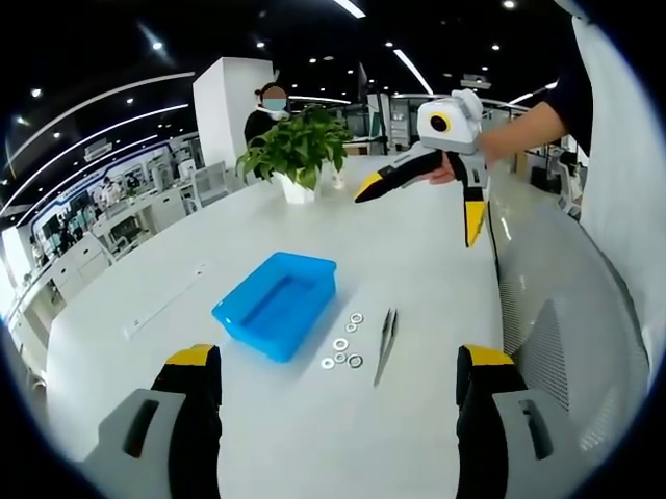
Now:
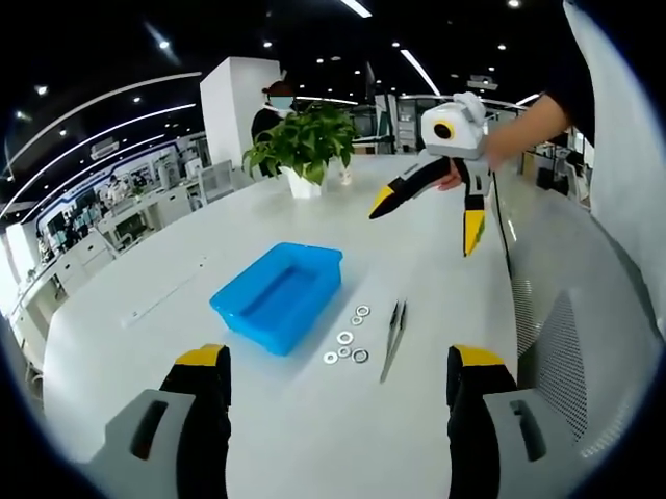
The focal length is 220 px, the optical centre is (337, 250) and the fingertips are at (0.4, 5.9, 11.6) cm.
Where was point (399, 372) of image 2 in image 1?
[392, 376]
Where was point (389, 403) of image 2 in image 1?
[385, 406]
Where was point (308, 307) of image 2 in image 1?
[305, 316]
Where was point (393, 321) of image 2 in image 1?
[386, 328]
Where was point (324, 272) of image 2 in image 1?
[319, 282]
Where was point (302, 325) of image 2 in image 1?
[300, 333]
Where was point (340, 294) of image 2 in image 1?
[335, 303]
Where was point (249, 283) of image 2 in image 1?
[248, 293]
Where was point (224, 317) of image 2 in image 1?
[226, 327]
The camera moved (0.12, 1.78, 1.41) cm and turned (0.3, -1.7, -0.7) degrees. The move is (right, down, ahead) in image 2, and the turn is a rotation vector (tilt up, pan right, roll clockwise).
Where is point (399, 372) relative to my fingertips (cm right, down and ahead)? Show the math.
Same point in image 1: (392, 376)
Lens distortion: too large to triangulate
Depth by eye ≈ 19.7 cm
Right of the camera ≈ 6.4 cm
Down from the camera ≈ 12.7 cm
Offset = (right, down, depth) − fingertips = (6.4, 12.7, 19.7) − (0.4, 5.9, 11.6) = (6.0, 6.8, 8.1) cm
Between the fingers? no
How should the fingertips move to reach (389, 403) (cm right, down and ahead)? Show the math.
Same point in image 1: (385, 406)
Lens distortion: too large to triangulate
Depth by eye ≈ 16.7 cm
Right of the camera ≈ 5.0 cm
Down from the camera ≈ 14.6 cm
Offset = (right, down, depth) − fingertips = (5.0, 14.6, 16.7) − (0.4, 5.9, 11.6) = (4.6, 8.7, 5.1) cm
Between the fingers? no
